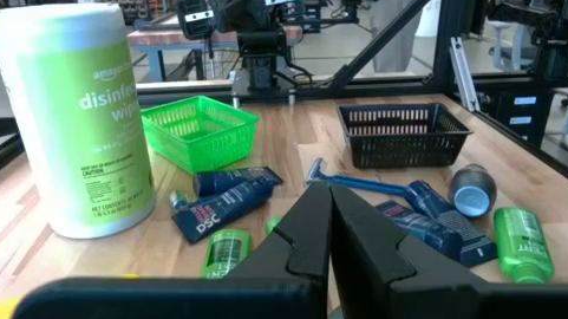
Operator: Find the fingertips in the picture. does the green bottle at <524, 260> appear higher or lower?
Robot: lower
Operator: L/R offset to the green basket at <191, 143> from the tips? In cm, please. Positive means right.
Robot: -13.5
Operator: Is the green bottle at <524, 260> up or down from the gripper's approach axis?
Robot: down
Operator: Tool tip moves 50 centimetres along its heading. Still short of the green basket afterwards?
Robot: no
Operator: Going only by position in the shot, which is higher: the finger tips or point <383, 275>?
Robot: the finger tips
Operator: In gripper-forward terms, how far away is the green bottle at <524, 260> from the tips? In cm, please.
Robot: 16.2
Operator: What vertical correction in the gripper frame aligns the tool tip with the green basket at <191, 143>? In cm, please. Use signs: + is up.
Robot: -10.8
